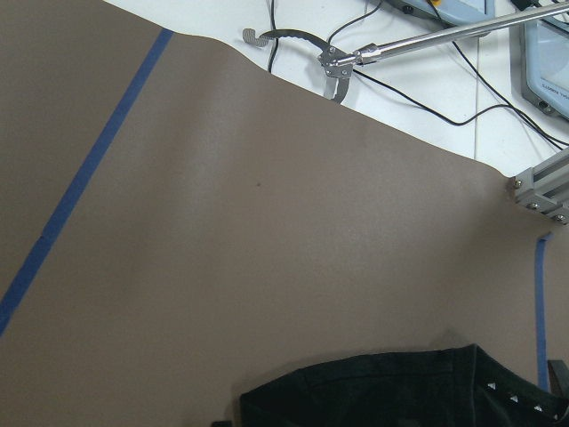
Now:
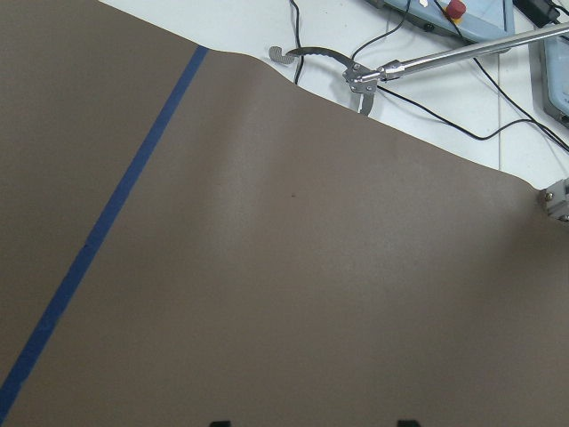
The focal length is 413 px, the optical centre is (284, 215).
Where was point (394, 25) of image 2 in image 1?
[372, 7]
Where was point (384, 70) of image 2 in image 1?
[360, 54]
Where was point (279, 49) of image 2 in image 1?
[253, 31]
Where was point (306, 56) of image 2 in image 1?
[281, 38]
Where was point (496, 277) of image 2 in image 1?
[461, 265]
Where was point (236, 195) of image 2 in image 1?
[200, 184]
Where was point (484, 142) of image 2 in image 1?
[460, 128]
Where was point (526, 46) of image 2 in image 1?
[507, 29]
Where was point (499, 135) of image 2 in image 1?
[475, 121]
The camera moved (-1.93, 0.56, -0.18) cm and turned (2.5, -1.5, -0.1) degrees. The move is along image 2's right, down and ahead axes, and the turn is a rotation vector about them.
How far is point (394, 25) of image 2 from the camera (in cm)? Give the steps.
Same point in image 1: (372, 7)
Lens distortion: small
Without the rotation = (372, 7) rotated by (-2.5, 1.5, 0.1) degrees = (382, 28)
Parallax in x = 382 - 394 = -12 px
Pixels from centre = 382 - 284 = 98 px
Depth = (focal length * move right - pixels from centre * move ahead) / parallax = (413 * (-1.93) - 98 * (-0.18)) / (-12) = (-797.09 - (-17.64)) / (-12) = -779.45 / (-12) = 65.0 cm
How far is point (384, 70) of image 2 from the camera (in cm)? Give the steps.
Same point in image 1: (360, 54)
Lens distortion: small
Without the rotation = (360, 54) rotated by (-2.5, 1.5, 0.1) degrees = (370, 74)
Parallax in x = 370 - 384 = -14 px
Pixels from centre = 370 - 284 = 86 px
Depth = (focal length * move right - pixels from centre * move ahead) / parallax = (413 * (-1.93) - 86 * (-0.18)) / (-14) = (-797.09 - (-15.48)) / (-14) = -781.61 / (-14) = 55.8 cm
